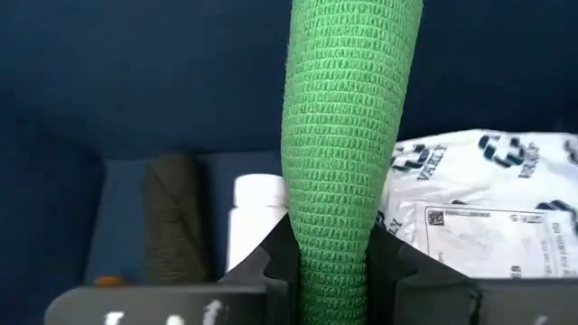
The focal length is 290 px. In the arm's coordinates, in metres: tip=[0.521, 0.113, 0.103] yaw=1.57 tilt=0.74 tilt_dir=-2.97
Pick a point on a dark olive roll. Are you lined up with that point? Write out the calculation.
Dark olive roll: at (172, 225)
Where the gripper would land if it went straight down: (318, 216)
Offset right in the image ~ -0.097 m
Offset up in the image ~ 0.010 m (measured parallel to the ground, though from here the point appears below the landing spot)
Image right, in the arm's axes = (cos(yaw), sin(yaw)) = (cos(1.57), sin(1.57)) = (0.001, 1.000)
Image up, in the arm's axes = (-sin(yaw), cos(yaw)) = (-1.000, 0.001)
Move = offset right * image right + offset up * image up = -0.097 * (0.001, 1.000) + 0.010 * (-1.000, 0.001) = (-0.010, -0.097) m
New position = tip + move = (0.521, 0.113) + (-0.010, -0.097) = (0.511, 0.016) m
Distance to move = sqrt((-0.010)**2 + (-0.097)**2) = 0.098 m
Lined up (within 0.02 m)? 0.098 >= 0.02, so no
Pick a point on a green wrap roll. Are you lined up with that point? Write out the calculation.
Green wrap roll: at (348, 154)
Where the gripper would land if it went straight down: (318, 216)
Offset right in the image ~ 0.010 m
Offset up in the image ~ 0.007 m
Image right, in the arm's axes = (cos(yaw), sin(yaw)) = (cos(1.57), sin(1.57)) = (0.001, 1.000)
Image up, in the arm's axes = (-sin(yaw), cos(yaw)) = (-1.000, 0.001)
Move = offset right * image right + offset up * image up = 0.010 * (0.001, 1.000) + 0.007 * (-1.000, 0.001) = (-0.007, 0.010) m
New position = tip + move = (0.521, 0.113) + (-0.007, 0.010) = (0.514, 0.123) m
Distance to move = sqrt((-0.007)**2 + 0.010**2) = 0.012 m
Lined up (within 0.02 m)? 0.012 < 0.02, so yes
